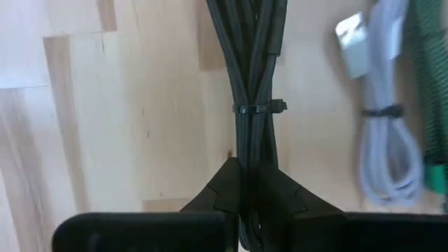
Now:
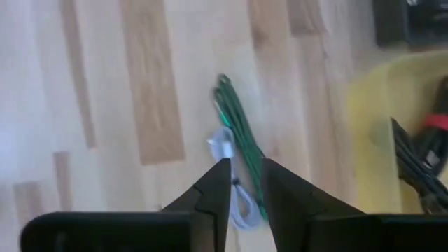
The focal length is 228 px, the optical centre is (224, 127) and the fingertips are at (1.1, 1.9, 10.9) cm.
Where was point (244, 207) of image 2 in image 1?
[399, 158]
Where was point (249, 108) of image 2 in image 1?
out of view
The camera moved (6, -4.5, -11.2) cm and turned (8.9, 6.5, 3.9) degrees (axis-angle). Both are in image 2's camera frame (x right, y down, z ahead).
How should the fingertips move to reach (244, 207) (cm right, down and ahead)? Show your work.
Match in image 1: (399, 158)
Lens distortion: small
With the camera's turn undone = (399, 158) rotated by (-8.9, -6.5, -3.9) degrees = (368, 181)
Parallax in x = 368 − 244 = 124 px
Pixels from centre = 368 − 224 = 144 px
Depth = (focal length × move right − pixels from centre × move ahead) ÷ parallax = (228 × 6 − 144 × (-11.2)) ÷ 124 = (1368 − (-1612.8)) ÷ 124 = 2980.8 ÷ 124 = 24.0 cm
Right of the camera = (x − centre x) × depth ÷ focal length = (244 − 224) × 24.0 ÷ 228 = 2.1 cm
Down from the camera = (y − centre y) × depth ÷ focal length = (207 − 127) × 24.0 ÷ 228 = 8.4 cm
Offset = (right, down, depth) − fingertips = (2.1, 8.4, 24.0) − (1.1, 1.9, 10.9) = (1.0, 6.5, 13.1) cm
Between the fingers? no
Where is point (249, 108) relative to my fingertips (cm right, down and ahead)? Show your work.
Match in image 1: out of view, so can't triangulate
Depth by eye ≈ 24.5 cm
Right of the camera = (x − centre x) × depth ÷ focal length = (249 − 224) × 24.5 ÷ 228 = 2.7 cm
Down from the camera = (y − centre y) × depth ÷ focal length = (108 − 127) × 24.5 ÷ 228 = -2.0 cm
Offset = (right, down, depth) − fingertips = (2.7, -2.0, 24.5) − (1.1, 1.9, 10.9) = (1.6, -3.9, 13.6) cm
Between the fingers? no
